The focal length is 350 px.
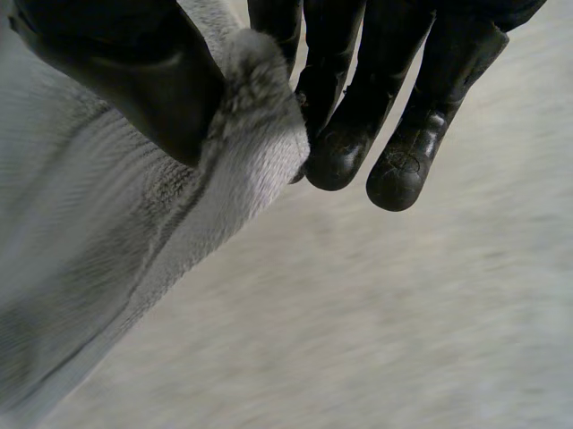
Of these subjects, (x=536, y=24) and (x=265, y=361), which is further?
(x=536, y=24)

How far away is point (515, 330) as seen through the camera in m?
0.630

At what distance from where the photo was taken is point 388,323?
587 millimetres

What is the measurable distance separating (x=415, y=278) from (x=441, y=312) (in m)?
0.076

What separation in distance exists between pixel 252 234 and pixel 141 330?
0.217m

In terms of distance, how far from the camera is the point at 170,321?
0.528 metres

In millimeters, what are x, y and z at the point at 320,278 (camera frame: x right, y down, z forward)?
(59, 108, 572)

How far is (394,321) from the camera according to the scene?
589 mm

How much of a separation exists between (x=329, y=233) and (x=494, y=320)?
34.3 centimetres

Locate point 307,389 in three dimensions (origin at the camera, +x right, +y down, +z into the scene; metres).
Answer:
(0.038, 0.282, 0.556)

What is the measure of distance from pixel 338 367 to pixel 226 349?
0.599ft

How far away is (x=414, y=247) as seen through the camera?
1.986ft

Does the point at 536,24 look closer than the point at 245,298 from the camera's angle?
No

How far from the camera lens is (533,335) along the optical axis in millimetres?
636

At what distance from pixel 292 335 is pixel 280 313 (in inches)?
1.58

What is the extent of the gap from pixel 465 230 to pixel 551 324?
24.7cm

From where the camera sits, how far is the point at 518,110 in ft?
2.185

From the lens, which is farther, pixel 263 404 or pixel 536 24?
pixel 536 24

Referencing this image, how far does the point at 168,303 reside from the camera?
20.87 inches

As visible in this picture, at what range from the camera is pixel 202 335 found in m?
0.534

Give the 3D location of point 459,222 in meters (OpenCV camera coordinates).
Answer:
(0.314, 0.020, 0.625)
